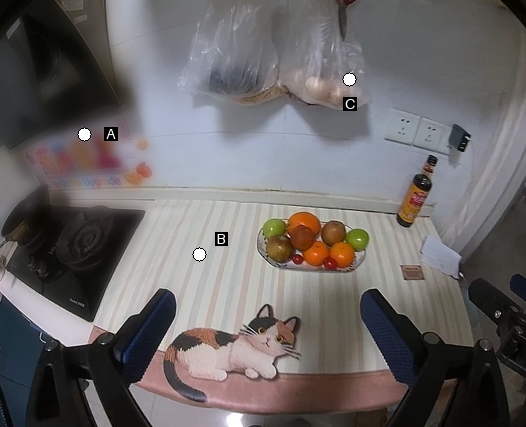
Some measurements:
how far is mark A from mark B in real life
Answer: 22.5in.
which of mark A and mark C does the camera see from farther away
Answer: Mark A.
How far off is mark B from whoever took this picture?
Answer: 21.6in.
